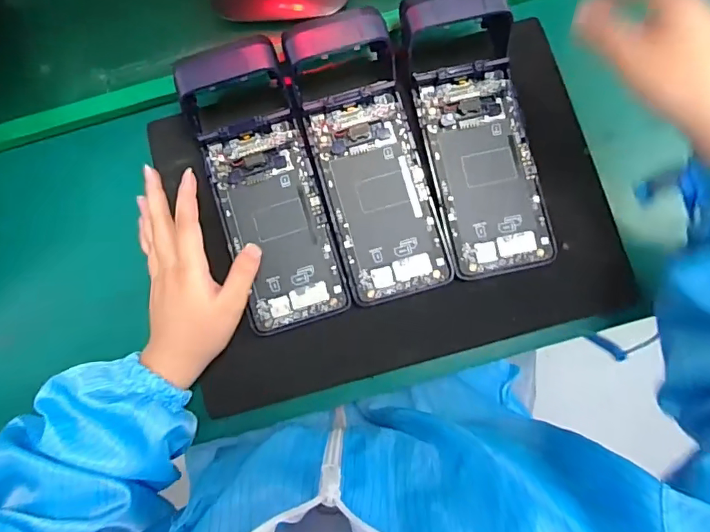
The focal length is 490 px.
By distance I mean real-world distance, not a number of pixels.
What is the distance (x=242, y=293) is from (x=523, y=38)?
325mm

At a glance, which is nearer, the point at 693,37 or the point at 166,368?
the point at 693,37

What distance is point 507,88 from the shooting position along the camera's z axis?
39.3 cm

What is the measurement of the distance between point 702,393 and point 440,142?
0.789ft

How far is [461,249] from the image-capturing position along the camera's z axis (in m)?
0.38

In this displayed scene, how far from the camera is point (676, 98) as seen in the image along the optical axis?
0.29 metres

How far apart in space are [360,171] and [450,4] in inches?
5.57

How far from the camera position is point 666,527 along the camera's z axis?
217mm

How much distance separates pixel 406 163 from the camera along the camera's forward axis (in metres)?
0.39

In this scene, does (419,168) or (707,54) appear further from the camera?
(419,168)

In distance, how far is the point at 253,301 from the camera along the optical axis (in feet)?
1.24

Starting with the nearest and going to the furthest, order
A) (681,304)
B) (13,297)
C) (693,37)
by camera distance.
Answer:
(693,37)
(681,304)
(13,297)

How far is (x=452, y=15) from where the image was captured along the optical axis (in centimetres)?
35.7

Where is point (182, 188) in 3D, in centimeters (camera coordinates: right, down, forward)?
(-12.4, -5.6, 34.0)

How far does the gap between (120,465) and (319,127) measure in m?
0.28

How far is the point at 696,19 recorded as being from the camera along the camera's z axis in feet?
0.91

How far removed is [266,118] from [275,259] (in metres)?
0.11

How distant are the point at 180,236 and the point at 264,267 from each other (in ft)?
0.23

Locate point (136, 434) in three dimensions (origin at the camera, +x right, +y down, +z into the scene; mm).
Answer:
(-140, 107, 313)

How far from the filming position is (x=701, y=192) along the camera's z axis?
0.998ft

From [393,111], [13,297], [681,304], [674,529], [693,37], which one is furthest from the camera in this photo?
[13,297]

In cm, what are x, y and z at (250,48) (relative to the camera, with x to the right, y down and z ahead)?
(-8.2, -16.9, 36.2)
